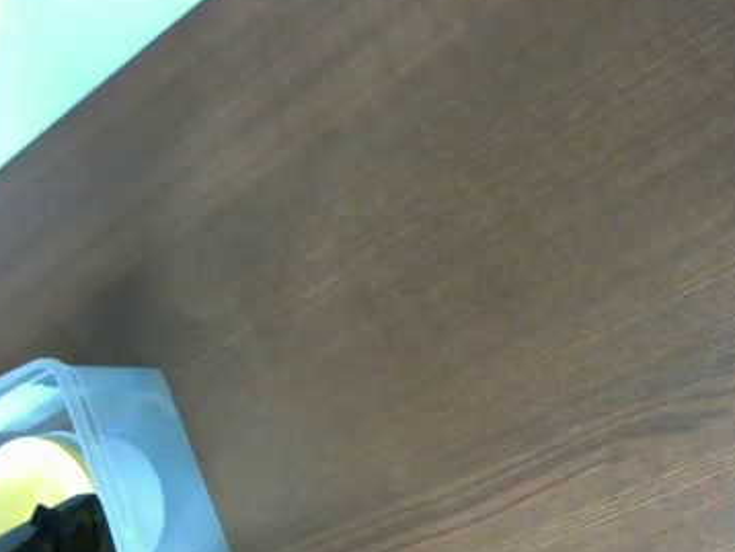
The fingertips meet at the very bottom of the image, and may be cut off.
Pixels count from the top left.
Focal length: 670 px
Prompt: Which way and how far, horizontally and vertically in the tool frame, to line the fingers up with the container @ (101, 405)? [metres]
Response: Left: 0.210 metres, down: 0.170 metres

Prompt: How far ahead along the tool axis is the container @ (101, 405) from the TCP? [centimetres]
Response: 27.6 centimetres

